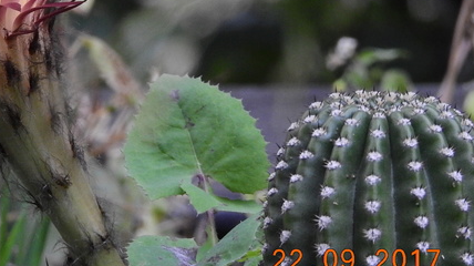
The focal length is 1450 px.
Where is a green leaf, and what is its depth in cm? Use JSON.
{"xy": [194, 140], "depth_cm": 45.2}
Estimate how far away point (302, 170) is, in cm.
42.2
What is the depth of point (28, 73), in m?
0.408
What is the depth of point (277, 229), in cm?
41.5
